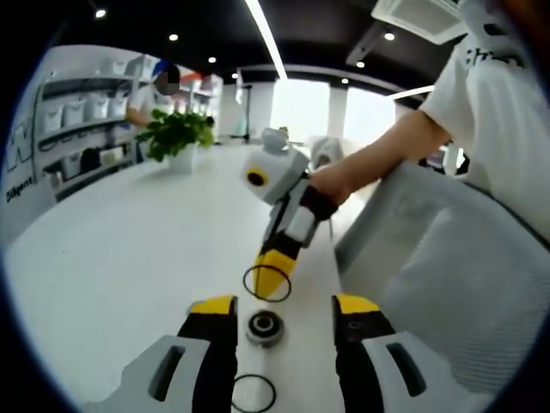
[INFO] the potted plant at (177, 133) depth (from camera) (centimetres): 62.0
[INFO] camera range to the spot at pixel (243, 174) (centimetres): 22.5
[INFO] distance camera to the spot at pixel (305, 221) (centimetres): 18.1
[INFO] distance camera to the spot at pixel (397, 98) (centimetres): 383.5
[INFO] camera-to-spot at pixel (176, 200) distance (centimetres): 45.8
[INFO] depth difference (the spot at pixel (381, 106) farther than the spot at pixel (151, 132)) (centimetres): 347.4
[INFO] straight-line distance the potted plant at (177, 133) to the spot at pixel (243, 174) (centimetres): 61.2
